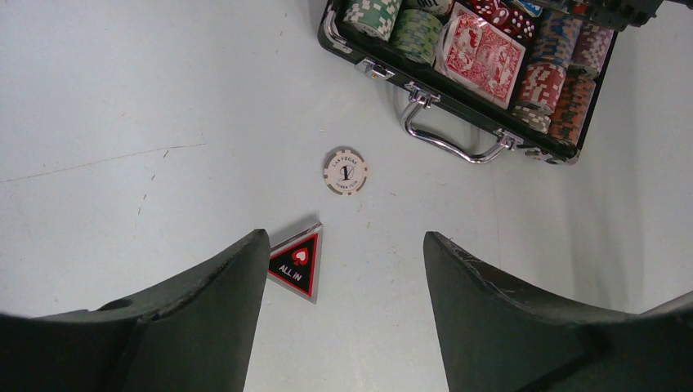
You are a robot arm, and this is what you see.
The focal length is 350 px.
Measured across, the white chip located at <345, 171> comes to 4.0 cm.
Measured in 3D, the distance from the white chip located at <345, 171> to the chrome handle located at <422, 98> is 9.0 cm.
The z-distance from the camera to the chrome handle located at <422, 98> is 29.7 cm.
